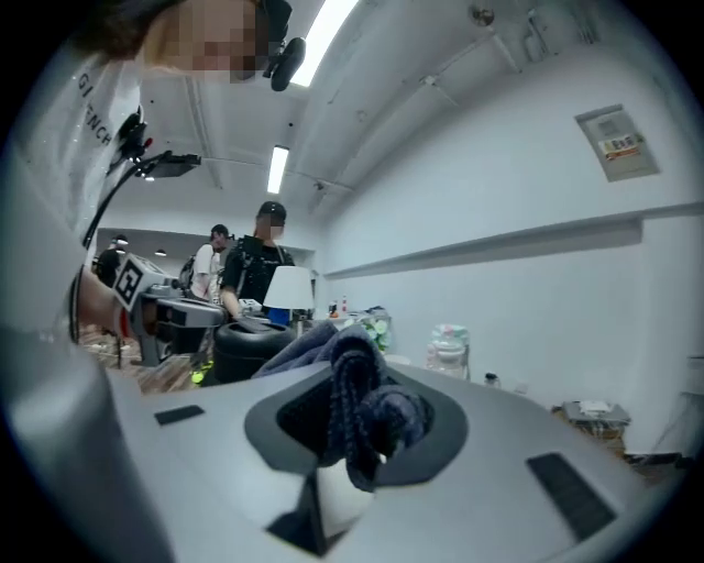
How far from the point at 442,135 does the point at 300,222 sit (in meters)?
3.61

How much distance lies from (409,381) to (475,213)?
1.58 metres

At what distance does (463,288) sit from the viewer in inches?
52.79

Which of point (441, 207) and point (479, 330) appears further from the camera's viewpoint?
point (441, 207)

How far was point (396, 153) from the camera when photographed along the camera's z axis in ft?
6.61

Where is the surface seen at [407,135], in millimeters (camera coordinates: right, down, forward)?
(701, -1988, 1802)

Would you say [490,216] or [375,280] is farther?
[375,280]

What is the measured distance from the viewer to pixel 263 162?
99.54 inches

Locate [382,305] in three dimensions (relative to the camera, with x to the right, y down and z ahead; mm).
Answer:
(364, 356, 2311)

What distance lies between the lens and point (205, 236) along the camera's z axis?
3048 mm

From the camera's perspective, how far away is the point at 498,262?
3.541 feet

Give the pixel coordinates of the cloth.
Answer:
(358, 408)

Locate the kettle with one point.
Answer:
[248,342]

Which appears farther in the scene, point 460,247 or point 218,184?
point 218,184

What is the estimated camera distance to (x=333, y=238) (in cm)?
360.8

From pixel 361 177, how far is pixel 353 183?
0.706 feet

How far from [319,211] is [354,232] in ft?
5.82

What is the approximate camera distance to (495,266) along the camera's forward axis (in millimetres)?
1104

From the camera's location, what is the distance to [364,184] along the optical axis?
8.865ft
